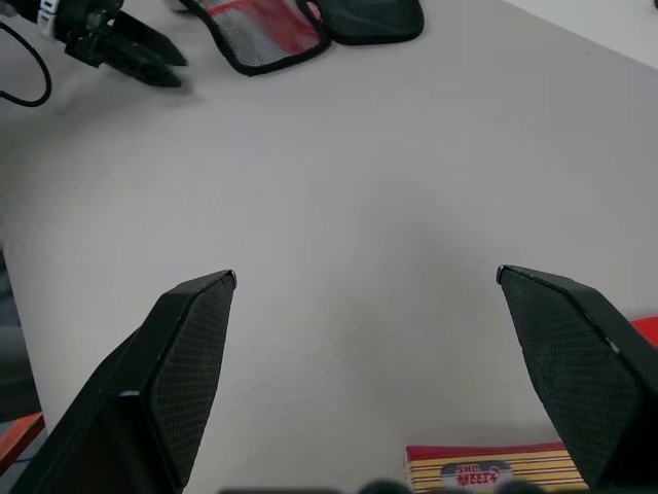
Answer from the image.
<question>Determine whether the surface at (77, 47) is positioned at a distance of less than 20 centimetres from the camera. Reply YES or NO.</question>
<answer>NO.</answer>
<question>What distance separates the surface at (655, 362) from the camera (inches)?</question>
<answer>Around 2.4 inches.</answer>
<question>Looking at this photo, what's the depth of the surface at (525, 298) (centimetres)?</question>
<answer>Around 9.1 centimetres.</answer>
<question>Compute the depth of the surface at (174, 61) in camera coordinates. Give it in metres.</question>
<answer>Around 0.388 metres.</answer>
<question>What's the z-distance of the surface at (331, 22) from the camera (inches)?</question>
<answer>Around 17.1 inches.</answer>
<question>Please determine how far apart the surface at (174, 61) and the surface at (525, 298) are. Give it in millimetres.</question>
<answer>Around 401 millimetres.</answer>
